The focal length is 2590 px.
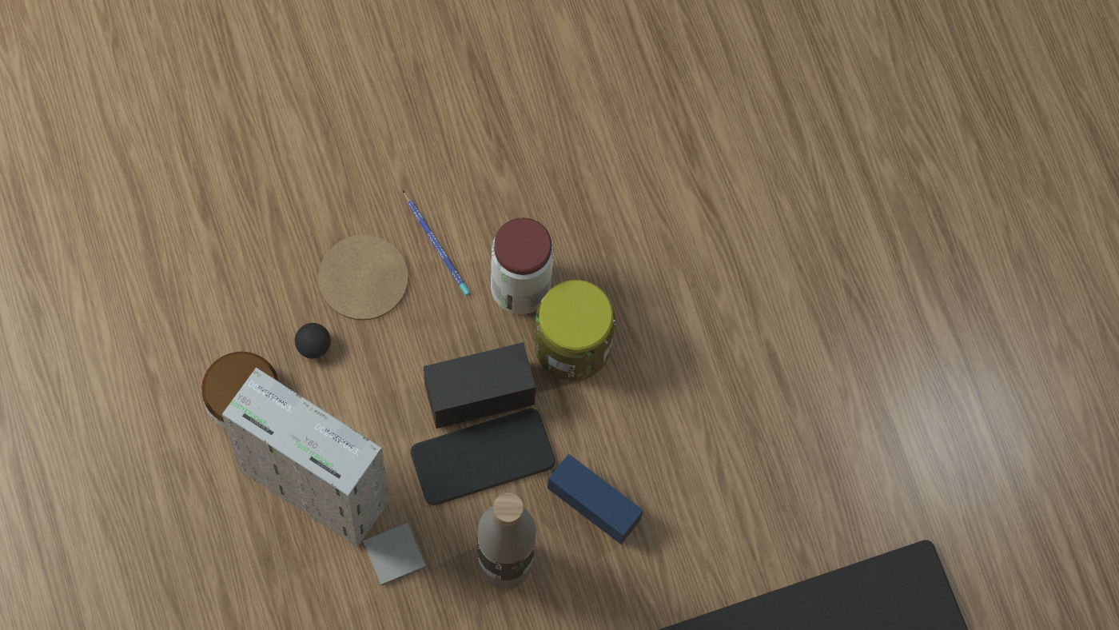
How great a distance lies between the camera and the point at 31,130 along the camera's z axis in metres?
2.953

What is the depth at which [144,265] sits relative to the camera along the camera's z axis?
2.905 metres

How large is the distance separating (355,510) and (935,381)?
2.224 feet

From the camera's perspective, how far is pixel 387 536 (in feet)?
9.199

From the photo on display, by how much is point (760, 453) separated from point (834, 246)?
26.1 cm

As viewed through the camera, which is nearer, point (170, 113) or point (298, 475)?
point (298, 475)

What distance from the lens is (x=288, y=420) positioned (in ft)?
8.620

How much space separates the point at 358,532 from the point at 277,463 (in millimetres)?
144

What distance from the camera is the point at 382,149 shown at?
9.710ft

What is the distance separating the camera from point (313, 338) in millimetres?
2841

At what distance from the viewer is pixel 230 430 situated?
267.1 centimetres

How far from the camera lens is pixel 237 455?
9.054 feet

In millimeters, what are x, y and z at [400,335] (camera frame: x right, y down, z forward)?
(-178, 23, 2887)

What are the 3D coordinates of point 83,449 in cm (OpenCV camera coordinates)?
(-52.1, 14.7, 283.2)

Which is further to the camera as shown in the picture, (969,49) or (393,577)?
(969,49)

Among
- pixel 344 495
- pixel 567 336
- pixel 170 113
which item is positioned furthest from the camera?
pixel 170 113

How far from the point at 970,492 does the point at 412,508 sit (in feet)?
2.016
